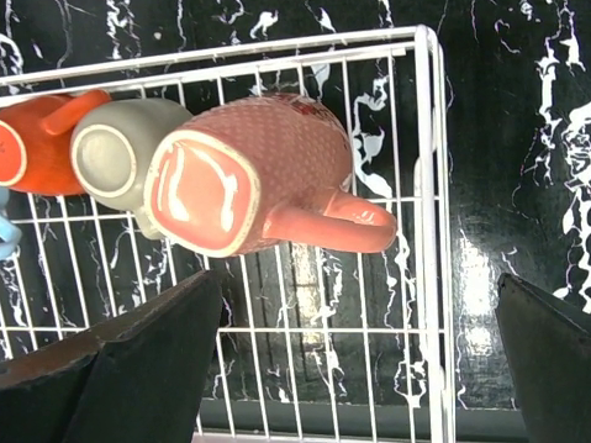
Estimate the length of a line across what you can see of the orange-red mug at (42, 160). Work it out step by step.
Actual size ~ 5.8 cm
Opposite edges: (38, 97), (45, 194)
Apparent size = sqrt((45 - 38)**2 + (194 - 97)**2) = 97 px
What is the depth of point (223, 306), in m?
0.379
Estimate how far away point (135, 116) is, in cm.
25.9
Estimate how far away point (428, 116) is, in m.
0.181
